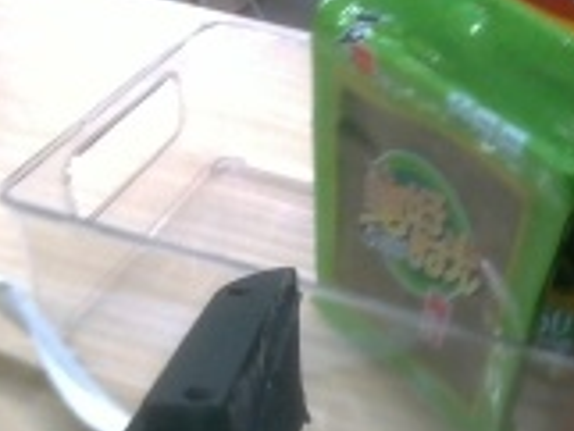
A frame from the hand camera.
What's the depth of the surface at (379, 258) in this frame, in inches? Leave out the unit. -> 10.7
Depth estimate for the surface at (269, 407), please. [inches] Leave out the unit. -> 3.3
What's the depth of the surface at (1, 151) in this frame, in inches? Leave out the unit. -> 17.0
Is the surface at (183, 179) or the surface at (326, 97) the nearer one? -> surface at (326, 97)
Along the viewing direction, how far away is the surface at (543, 133), in inches? Leave out the unit. -> 7.3
Depth to the surface at (493, 90), please. [inches] Leave out the unit. -> 7.8
